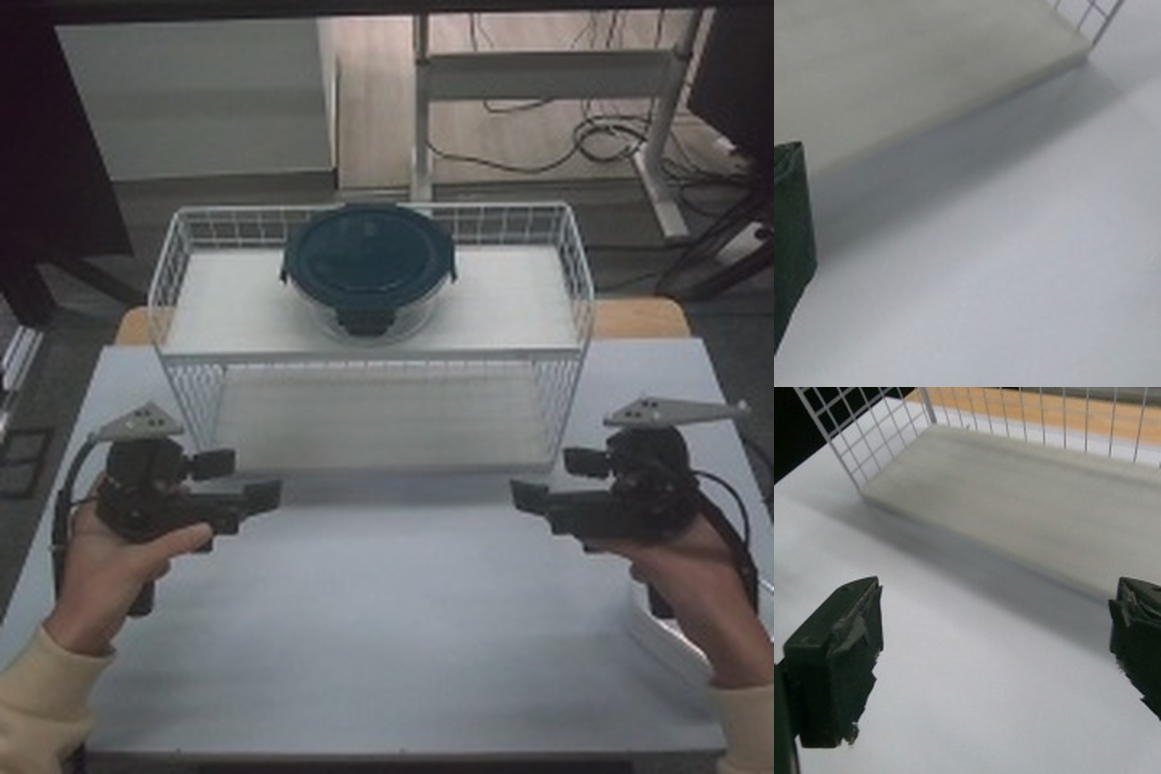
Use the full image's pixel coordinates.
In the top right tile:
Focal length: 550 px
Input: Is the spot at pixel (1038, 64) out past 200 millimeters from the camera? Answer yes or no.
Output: yes
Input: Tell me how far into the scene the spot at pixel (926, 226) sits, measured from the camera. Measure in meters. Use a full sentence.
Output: From where the picture was taken, the spot at pixel (926, 226) is about 0.298 meters away.
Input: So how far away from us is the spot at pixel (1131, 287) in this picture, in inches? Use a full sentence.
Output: The spot at pixel (1131, 287) appears at a camera distance of 12.6 inches.
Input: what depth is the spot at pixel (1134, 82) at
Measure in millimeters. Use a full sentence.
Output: Looking through the camera, the spot at pixel (1134, 82) is about 440 millimeters away.
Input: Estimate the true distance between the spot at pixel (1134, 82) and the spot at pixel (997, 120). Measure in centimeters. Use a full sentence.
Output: The spot at pixel (1134, 82) and the spot at pixel (997, 120) sit about 14.2 centimeters from each other.
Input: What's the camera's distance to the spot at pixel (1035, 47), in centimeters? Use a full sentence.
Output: The estimated depth of the spot at pixel (1035, 47) from the camera is 39.8 centimeters.
